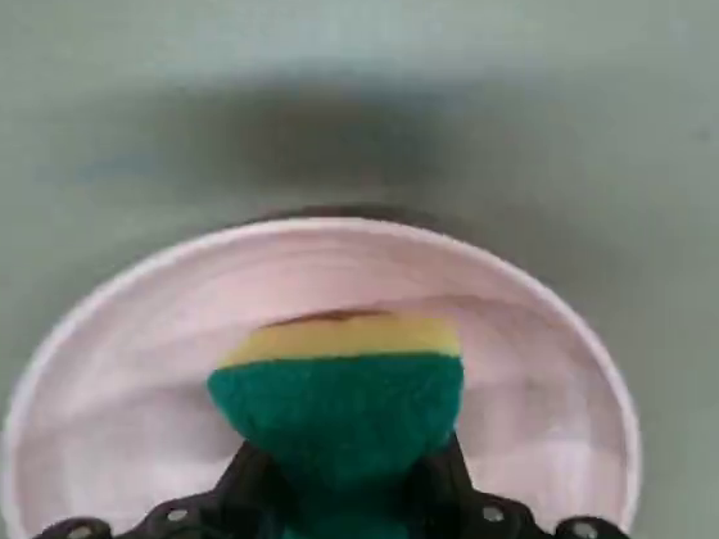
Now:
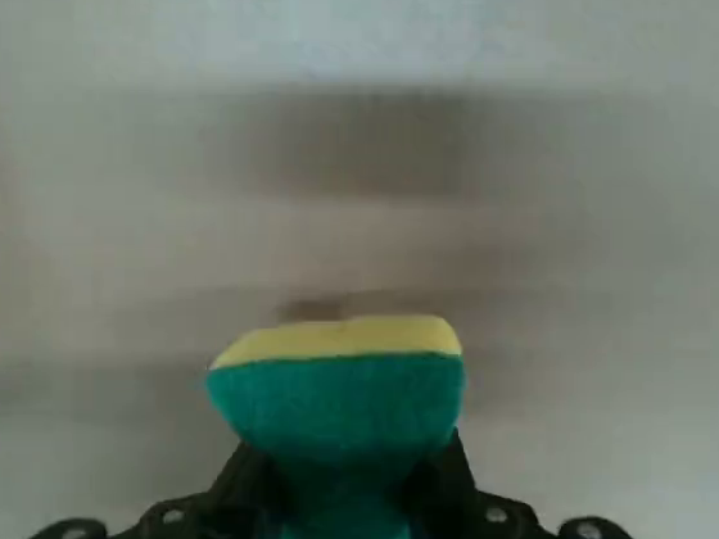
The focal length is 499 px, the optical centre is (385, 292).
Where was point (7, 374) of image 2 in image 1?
[631, 530]
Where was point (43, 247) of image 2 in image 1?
[702, 418]
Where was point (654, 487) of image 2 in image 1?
out of view
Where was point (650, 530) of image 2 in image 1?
out of view
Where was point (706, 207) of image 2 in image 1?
out of view
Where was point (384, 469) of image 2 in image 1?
moved
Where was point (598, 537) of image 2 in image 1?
on the gripper
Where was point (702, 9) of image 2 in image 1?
out of view
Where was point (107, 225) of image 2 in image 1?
out of view
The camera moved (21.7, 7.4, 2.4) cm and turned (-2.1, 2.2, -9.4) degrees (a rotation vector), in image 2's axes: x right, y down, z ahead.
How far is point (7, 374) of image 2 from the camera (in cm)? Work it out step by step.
Match in image 1: (631, 530)
Lens distortion: small
Corrected for the turn = (631, 530) rotated by (2.1, -2.2, 9.4) degrees = (565, 538)
Shift in x = 565 - 7 = 558 px
Pixels from centre = 565 - 385 = 180 px
Depth = (focal length · move right - pixels from centre · move ahead) / shift = (499 · 21.7 - 180 · 2.4) / 558 = (10828.3 - 432) / 558 = 10396.3 / 558 = 18.6 cm
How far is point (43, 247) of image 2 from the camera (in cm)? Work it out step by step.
Match in image 1: (702, 418)
Lens distortion: small
Corrected for the turn = (702, 418) rotated by (2.1, -2.2, 9.4) degrees = (650, 443)
Shift in x = 650 - 43 = 607 px
Pixels from centre = 650 - 385 = 265 px
Depth = (focal length · move right - pixels from centre · move ahead) / shift = (499 · 21.7 - 265 · 2.4) / 607 = (10828.3 - 636) / 607 = 10192.3 / 607 = 16.8 cm
